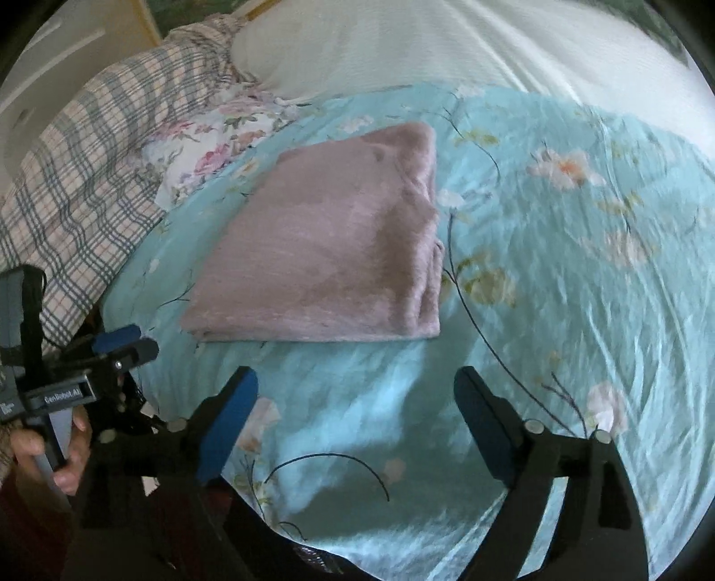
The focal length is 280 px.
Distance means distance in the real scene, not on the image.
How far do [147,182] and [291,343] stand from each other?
0.607 metres

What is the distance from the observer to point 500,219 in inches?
8.38

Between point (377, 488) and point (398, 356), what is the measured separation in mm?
81

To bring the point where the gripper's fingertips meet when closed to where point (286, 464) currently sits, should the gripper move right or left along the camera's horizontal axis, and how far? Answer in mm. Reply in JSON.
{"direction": "left", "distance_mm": 42}

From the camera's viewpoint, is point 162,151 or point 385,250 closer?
point 385,250

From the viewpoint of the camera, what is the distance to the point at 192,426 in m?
0.066

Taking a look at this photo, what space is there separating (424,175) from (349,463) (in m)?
0.223

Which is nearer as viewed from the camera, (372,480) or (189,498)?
(189,498)

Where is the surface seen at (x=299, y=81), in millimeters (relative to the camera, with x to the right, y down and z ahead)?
(-138, -533, 527)

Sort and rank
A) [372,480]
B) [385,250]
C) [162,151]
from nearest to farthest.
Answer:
[372,480] < [385,250] < [162,151]

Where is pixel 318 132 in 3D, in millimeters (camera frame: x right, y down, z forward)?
(-68, -308, 455)

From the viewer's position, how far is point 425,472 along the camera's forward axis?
0.114 m

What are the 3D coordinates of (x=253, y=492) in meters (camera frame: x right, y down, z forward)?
(-0.067, 0.131, 0.137)

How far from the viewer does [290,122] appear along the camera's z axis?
0.551m

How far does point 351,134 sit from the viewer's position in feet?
1.344

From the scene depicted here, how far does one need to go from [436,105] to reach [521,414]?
0.475 metres

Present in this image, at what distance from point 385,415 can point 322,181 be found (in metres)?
0.215

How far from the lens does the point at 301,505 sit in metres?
0.125

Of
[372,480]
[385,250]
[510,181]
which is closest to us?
[372,480]

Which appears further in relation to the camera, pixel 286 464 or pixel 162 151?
pixel 162 151

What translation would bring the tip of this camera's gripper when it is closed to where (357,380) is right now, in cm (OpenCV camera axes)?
(0.1, 1.6, 3.2)

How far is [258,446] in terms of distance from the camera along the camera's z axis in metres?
0.150

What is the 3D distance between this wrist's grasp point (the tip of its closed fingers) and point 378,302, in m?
0.043

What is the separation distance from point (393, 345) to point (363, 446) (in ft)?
0.215

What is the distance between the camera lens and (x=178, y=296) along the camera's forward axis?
28.3 centimetres

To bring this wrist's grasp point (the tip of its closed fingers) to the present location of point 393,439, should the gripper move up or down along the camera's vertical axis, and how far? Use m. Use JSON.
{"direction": "down", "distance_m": 0.043}

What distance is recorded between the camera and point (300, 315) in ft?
0.553
